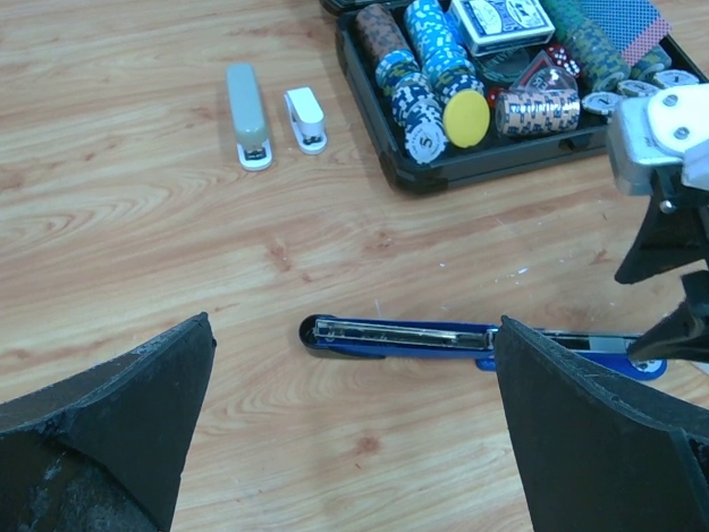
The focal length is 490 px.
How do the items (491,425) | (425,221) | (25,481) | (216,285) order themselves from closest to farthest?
1. (25,481)
2. (491,425)
3. (216,285)
4. (425,221)

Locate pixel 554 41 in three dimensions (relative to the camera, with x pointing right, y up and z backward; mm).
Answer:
(209, 235, -511)

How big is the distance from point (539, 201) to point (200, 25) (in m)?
0.411

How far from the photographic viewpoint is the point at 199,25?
0.545 m

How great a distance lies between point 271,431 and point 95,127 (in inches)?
13.32

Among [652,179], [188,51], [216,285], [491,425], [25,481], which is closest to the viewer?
[25,481]

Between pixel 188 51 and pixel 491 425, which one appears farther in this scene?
pixel 188 51

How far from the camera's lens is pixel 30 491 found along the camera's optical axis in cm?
6.4

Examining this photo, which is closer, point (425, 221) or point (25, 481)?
point (25, 481)

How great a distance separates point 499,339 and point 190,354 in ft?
0.285

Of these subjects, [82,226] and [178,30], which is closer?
[82,226]

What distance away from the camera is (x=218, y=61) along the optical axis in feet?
1.707

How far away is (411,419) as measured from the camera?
360mm

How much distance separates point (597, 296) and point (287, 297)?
0.261 m

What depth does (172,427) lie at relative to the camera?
0.115 meters

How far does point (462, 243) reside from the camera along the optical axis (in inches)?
17.00

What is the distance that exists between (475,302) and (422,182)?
0.112m

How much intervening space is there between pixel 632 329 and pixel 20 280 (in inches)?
19.79

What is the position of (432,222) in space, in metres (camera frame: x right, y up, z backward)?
(0.070, 0.038, -0.440)

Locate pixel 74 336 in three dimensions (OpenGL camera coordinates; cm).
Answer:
(-21.7, -5.5, -37.8)

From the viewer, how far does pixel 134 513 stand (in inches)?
3.77

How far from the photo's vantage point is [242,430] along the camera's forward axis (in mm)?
352

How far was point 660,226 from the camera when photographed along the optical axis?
0.963ft
